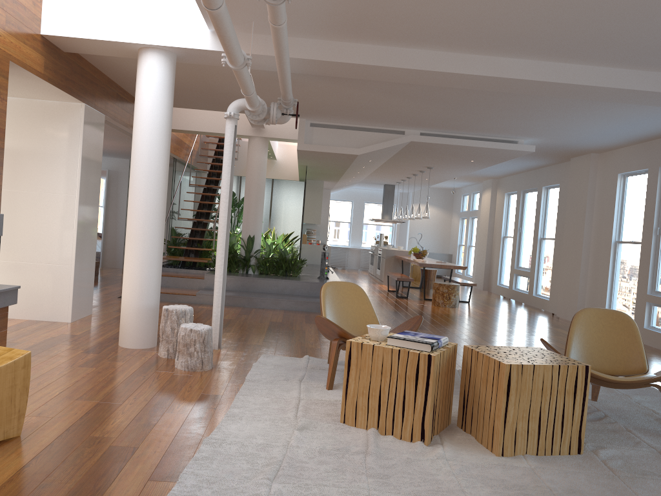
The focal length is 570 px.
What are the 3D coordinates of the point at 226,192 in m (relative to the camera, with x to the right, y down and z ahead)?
(-0.94, -0.50, 5.18)

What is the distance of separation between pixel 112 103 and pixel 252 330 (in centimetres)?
312

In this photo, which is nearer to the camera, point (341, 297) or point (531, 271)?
point (341, 297)

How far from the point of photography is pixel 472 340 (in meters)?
6.77

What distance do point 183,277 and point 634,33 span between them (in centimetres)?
653

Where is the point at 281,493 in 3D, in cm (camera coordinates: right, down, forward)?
(-21, 107, 249)

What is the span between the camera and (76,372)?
4.14 meters

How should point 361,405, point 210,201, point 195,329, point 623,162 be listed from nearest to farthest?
point 361,405
point 195,329
point 623,162
point 210,201

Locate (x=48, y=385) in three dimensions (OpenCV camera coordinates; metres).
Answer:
(-1.88, 0.91, 3.80)

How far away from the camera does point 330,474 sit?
2746 millimetres

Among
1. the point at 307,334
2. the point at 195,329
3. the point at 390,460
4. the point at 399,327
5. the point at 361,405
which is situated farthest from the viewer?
the point at 307,334

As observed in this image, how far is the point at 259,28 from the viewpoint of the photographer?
476 cm

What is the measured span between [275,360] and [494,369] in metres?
2.28

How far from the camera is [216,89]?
6.69 m

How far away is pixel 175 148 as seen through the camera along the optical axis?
394 inches

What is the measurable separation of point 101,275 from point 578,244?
27.6 feet

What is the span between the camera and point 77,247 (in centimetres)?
599

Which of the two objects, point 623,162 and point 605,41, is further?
point 623,162

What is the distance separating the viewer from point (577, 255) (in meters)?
9.25

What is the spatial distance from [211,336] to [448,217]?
14.0m

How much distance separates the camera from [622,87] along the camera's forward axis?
508 cm

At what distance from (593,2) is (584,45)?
0.86m
